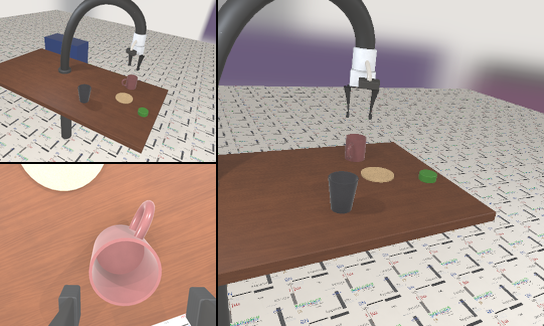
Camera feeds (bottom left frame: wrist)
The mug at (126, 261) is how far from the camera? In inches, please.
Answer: 10.4 inches
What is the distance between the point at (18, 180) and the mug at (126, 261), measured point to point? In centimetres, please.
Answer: 16.4 centimetres
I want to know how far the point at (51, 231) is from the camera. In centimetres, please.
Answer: 25.8 centimetres
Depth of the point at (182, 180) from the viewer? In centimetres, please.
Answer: 24.4 centimetres
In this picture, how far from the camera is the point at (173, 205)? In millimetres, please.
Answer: 252 millimetres
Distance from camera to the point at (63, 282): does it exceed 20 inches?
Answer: no
